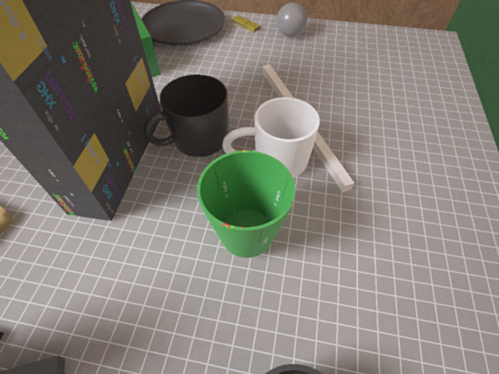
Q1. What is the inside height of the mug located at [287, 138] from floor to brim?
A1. 6.9 centimetres.

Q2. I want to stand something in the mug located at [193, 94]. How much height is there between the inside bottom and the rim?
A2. 6.9 centimetres.

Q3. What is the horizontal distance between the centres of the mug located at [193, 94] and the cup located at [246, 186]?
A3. 16.7 centimetres.

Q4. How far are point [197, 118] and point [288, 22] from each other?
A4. 31.6 centimetres.

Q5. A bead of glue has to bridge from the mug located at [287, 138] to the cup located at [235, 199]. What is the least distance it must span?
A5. 4.1 centimetres.

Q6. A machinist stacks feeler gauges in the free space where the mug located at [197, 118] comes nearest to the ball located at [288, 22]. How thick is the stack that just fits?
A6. 23.9 centimetres.

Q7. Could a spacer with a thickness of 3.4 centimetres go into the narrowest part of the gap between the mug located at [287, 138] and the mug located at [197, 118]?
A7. No.

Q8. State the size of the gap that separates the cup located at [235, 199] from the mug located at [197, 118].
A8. 8.2 centimetres.

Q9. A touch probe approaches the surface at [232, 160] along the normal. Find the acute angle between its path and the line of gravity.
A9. 84°.

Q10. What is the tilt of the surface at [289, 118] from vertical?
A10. 2°.

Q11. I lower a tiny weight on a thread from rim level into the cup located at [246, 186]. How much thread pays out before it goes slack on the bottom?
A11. 8.5 centimetres.

